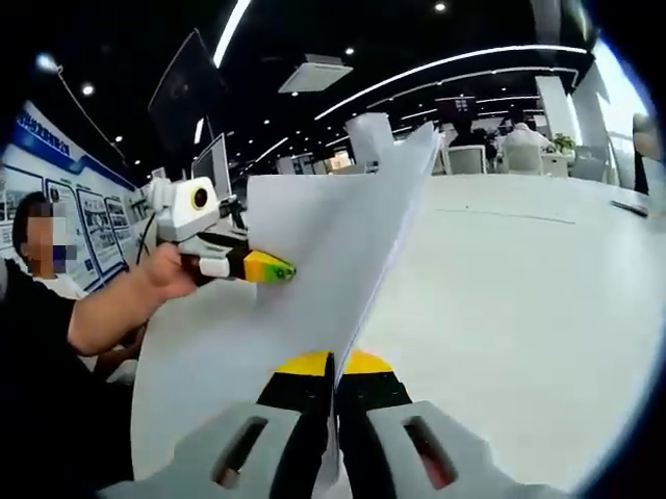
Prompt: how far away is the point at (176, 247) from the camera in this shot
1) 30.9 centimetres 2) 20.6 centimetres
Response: 2

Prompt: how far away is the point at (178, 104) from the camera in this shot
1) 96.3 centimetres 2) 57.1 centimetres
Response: 2

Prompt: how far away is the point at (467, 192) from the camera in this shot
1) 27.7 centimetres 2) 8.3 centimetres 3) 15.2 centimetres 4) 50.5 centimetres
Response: 4

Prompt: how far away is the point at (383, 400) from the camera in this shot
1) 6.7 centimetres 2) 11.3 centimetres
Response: 1

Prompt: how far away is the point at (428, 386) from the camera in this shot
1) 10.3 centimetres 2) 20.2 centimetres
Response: 1

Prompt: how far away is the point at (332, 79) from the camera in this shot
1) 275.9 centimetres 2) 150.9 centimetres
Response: 1

